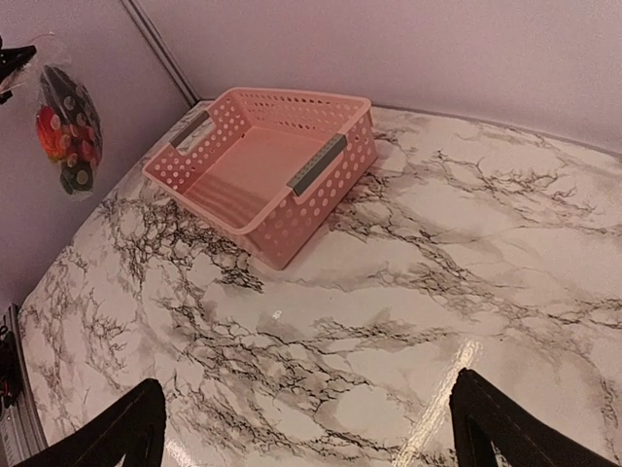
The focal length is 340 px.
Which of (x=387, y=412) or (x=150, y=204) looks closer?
(x=387, y=412)

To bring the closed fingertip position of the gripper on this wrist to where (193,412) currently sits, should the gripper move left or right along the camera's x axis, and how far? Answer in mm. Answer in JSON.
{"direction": "left", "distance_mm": 110}

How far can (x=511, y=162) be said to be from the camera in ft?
1.063

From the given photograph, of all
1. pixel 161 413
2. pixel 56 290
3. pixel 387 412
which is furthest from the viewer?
pixel 56 290

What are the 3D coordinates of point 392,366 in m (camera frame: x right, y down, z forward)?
(0.073, 0.111, 0.254)

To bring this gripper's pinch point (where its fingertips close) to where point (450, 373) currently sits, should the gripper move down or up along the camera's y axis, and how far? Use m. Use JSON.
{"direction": "down", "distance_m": 0.060}

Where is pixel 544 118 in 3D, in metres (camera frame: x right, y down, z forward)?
(0.304, -0.141, 0.329)

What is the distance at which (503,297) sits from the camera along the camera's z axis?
0.248m

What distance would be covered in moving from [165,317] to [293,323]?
0.574 feet

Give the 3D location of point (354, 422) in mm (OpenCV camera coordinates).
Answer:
(41, 153, 236)

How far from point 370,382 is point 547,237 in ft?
0.692

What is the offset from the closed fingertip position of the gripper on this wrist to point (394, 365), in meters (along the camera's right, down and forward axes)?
(0.074, 0.058, 0.160)

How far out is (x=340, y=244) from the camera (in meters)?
0.350

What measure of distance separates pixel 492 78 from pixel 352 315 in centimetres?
32.9

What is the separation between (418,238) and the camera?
1.042 ft

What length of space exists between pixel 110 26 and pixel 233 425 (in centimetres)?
86.7

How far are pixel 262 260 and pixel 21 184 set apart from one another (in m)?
0.663

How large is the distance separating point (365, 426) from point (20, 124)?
0.849 meters

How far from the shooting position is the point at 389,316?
0.924 feet

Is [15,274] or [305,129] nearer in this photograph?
[305,129]

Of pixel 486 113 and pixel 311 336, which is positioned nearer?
pixel 311 336

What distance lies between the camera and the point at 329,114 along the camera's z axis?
41.4cm

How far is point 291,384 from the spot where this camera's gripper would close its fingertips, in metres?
0.201

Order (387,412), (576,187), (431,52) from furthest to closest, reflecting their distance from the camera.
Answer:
(431,52) > (576,187) > (387,412)

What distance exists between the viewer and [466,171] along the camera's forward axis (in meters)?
0.343

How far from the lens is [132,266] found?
18.59 inches

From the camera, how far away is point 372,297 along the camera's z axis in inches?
11.79
